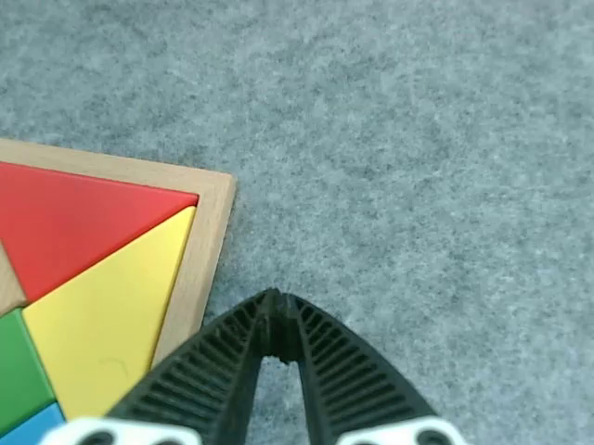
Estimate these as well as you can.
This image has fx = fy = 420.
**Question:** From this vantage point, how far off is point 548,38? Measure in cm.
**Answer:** 16.5 cm

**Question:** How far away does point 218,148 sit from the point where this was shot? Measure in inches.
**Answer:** 6.4 in

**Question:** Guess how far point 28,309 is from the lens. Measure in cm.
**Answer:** 14.1 cm

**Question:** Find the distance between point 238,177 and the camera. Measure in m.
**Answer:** 0.160 m

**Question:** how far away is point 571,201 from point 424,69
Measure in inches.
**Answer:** 2.9 in

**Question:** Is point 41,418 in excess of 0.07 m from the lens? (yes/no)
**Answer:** Yes

